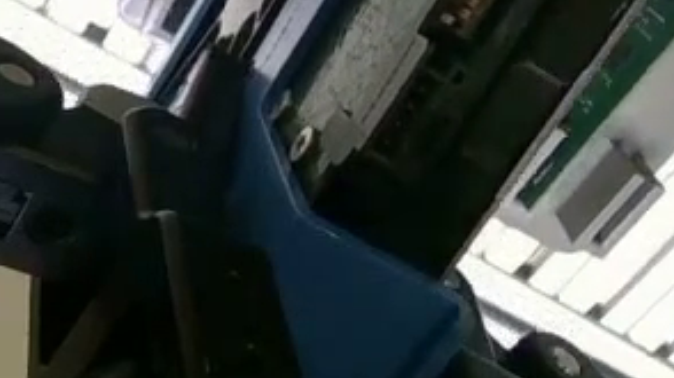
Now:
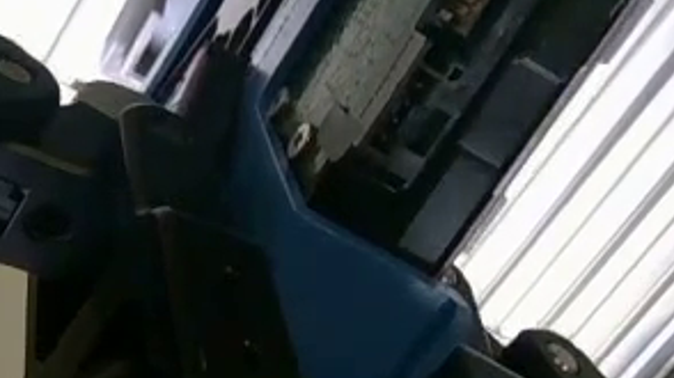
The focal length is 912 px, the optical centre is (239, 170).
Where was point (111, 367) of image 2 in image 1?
on the gripper
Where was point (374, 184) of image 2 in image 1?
moved
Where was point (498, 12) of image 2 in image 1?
moved
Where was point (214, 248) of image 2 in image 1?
on the gripper
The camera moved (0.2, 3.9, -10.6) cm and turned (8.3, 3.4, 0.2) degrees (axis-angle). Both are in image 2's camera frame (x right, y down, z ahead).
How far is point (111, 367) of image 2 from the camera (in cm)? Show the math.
Match in image 1: it moves with the camera, so can't triangulate
Estimated depth: about 8.8 cm
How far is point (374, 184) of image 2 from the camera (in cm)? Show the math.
Match in image 1: it moved, so can't triangulate
Estimated depth: about 12.2 cm
